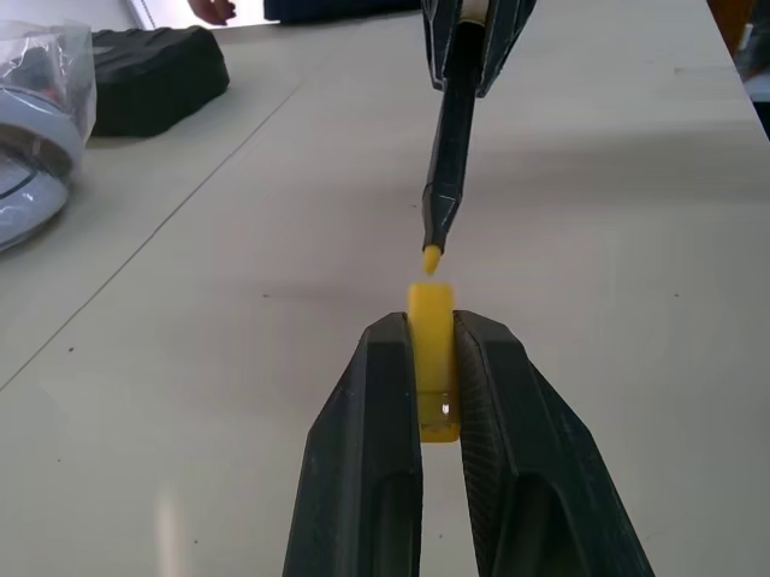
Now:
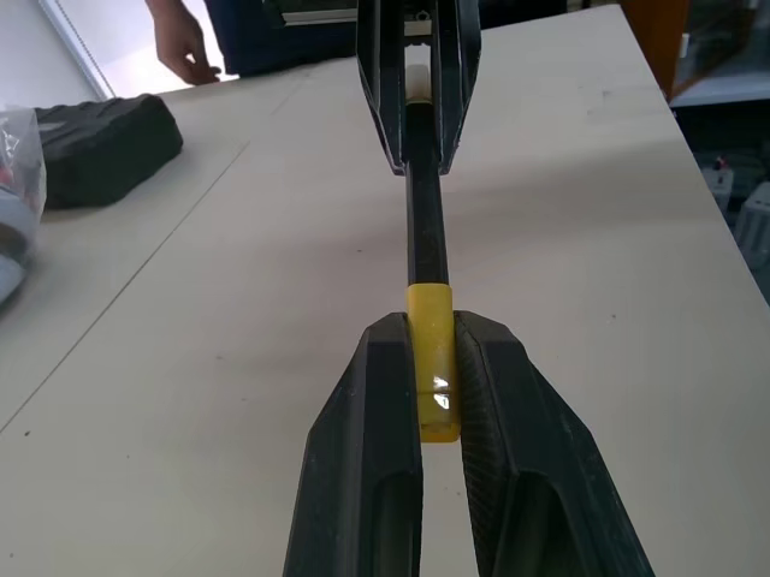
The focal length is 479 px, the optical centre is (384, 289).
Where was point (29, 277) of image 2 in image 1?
[72, 199]
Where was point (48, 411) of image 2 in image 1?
[91, 330]
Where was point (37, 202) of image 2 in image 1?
[85, 124]
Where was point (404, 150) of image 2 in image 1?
moved
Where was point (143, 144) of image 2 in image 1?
[191, 78]
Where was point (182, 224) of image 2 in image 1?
[227, 162]
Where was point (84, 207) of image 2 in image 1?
[126, 137]
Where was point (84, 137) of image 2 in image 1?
[134, 63]
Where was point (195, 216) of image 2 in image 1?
[241, 156]
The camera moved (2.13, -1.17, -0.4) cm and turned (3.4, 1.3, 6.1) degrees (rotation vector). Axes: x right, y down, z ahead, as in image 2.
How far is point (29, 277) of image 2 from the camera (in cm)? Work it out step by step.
Same point in image 1: (72, 199)
Lens distortion: small
With the camera's turn undone = (72, 199) rotated by (-3.4, -1.3, -6.1) degrees = (52, 261)
Parallax in x = 52 - 29 = 23 px
Pixels from centre = 52 - 384 = -332 px
Depth = (focal length * move right - pixels from centre * move ahead) / parallax = (479 * 2.13 - (-332) * (-0.4)) / 23 = (1020.27 - 132.8) / 23 = 887.47 / 23 = 38.6 cm
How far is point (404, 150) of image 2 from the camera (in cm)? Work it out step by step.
Same point in image 1: it moved, so can't triangulate
Depth ~ 12.4 cm
